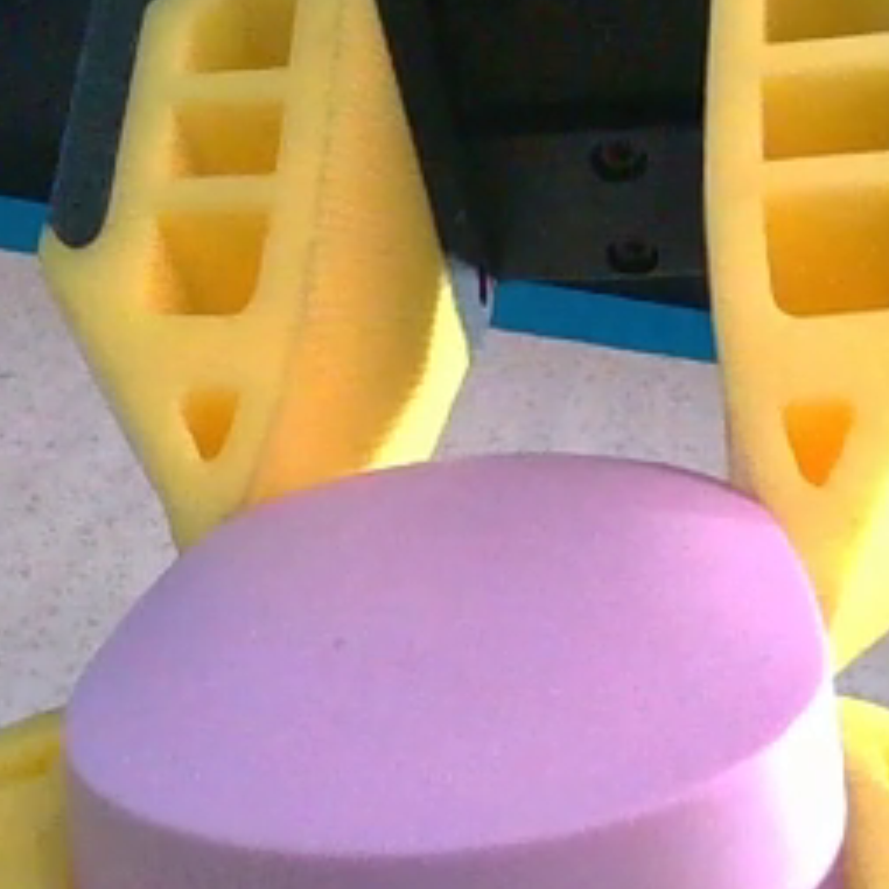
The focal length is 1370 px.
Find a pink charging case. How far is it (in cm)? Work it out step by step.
Pixel: (456, 757)
Edge pixels: (71, 796), (841, 796)
Size in pixels = 841 − 71 = 770 px
Physical size ≈ 3.7 cm
Distance from the camera = focal length × physical size / size in pixels = 1370 × 3.7 / 770 = 6.6 cm
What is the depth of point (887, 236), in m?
0.10
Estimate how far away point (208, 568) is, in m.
0.09
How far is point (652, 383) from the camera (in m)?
0.69
